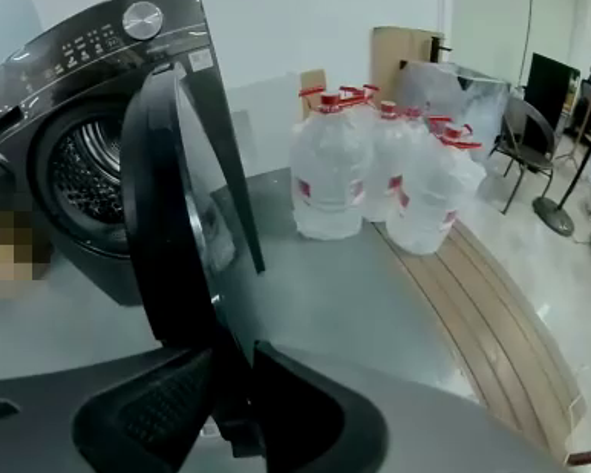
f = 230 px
Which has more distance from the camera: pixel (398, 288) or pixel (306, 35)?
Answer: That's pixel (306, 35).
Estimate the extra distance from the camera to pixel (294, 123) compared with pixel (264, 228). Give it in metres.
Answer: It's 0.169 metres deeper.
If you measured straight from pixel (408, 294) to pixel (264, 228) with a ruler, what would you get, in metres?
Answer: 0.633 metres or so.
Camera-to-pixel (398, 78) range, in metres?
Answer: Maybe 1.364 metres.
Please tell me the depth of pixel (359, 276) as seen from the camera. Give it in metres.
Answer: Roughly 0.860 metres.
Estimate the true distance between pixel (294, 123) and pixel (306, 35). Give it in metres.
Answer: Estimated: 0.514 metres.
Tell me the distance between pixel (359, 276) and pixel (398, 288). Give it in metres.
Answer: roughly 0.153 metres
